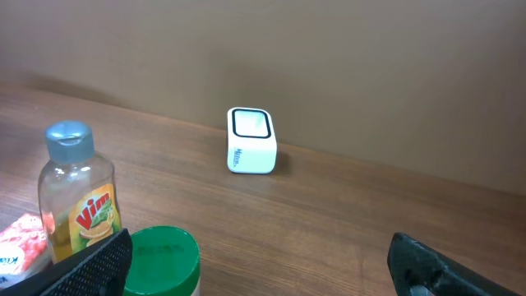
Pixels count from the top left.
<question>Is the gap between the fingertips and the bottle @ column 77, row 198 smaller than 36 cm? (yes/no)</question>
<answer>yes</answer>
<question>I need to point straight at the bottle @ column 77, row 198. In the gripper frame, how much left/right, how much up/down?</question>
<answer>left: 14.9 cm / down: 5.6 cm</answer>
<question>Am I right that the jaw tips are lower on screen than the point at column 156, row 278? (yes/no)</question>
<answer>no</answer>
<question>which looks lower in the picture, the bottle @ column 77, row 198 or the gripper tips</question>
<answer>the gripper tips</answer>
